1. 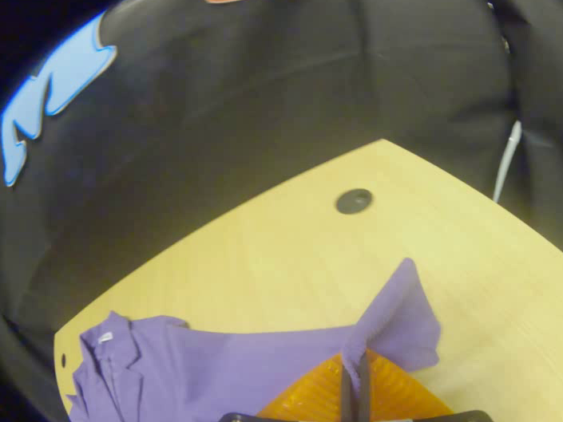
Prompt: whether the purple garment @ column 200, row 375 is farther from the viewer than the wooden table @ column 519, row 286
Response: yep

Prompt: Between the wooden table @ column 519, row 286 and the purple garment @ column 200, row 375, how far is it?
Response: approximately 0.332 m

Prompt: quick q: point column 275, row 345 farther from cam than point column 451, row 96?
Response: nope

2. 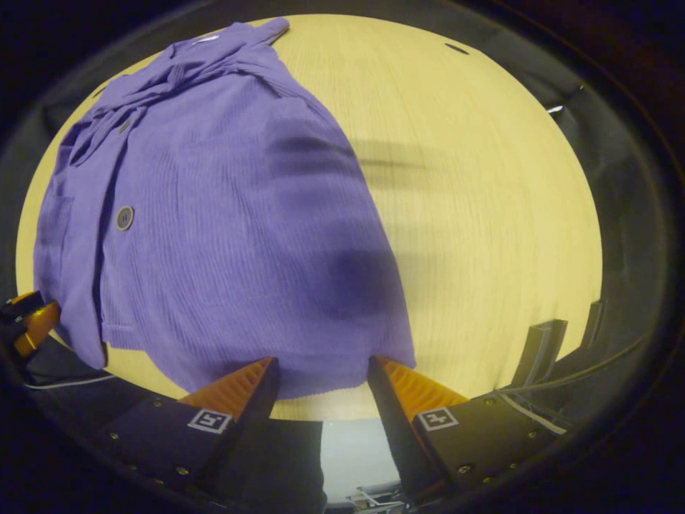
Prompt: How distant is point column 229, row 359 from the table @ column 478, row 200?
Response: approximately 0.218 m

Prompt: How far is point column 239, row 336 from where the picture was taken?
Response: approximately 0.122 m

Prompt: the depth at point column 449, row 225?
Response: approximately 0.145 m

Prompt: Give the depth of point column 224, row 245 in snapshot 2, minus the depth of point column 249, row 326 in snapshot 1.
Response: -0.122 m

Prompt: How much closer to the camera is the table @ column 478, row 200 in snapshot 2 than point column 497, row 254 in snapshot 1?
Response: 0.025 m

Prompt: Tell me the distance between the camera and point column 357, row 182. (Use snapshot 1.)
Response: approximately 0.366 m

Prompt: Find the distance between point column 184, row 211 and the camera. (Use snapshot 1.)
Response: approximately 0.461 m

